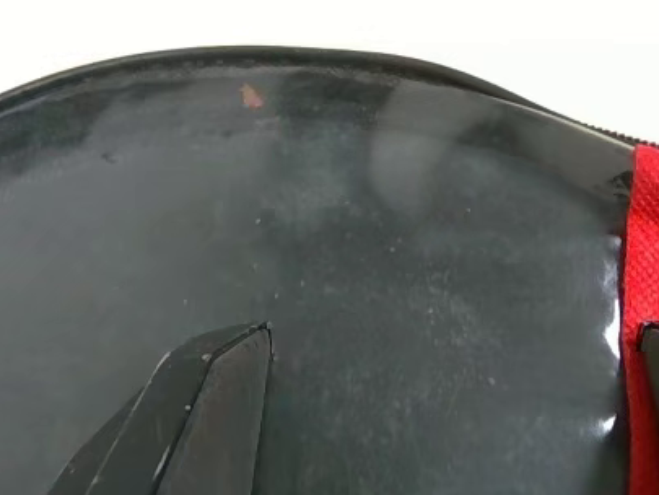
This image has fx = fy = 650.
- Tell me the distance from the viewpoint to the surface at (256,446).
- 98 mm
- Which sits further from the lens, the surface at (292,90) or the surface at (490,481)?
- the surface at (292,90)
- Along the viewing direction, how far away is the surface at (336,477)?
- 98 mm
- Looking at this photo, what's the depth of the surface at (316,383)?
- 107 mm
